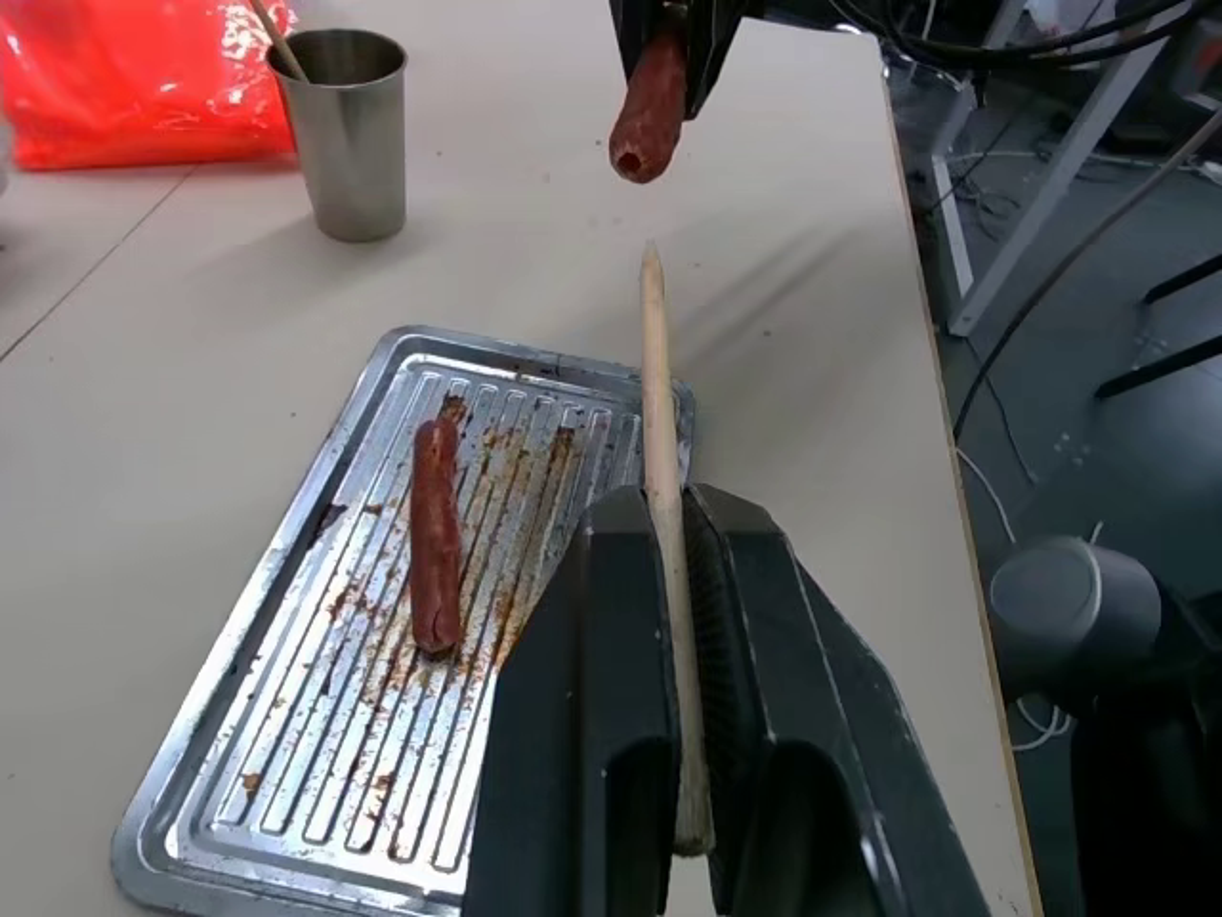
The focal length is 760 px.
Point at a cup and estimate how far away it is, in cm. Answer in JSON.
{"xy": [350, 132], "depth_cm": 35.2}
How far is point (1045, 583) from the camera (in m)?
0.452
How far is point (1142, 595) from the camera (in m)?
0.429
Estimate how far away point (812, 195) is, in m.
0.483
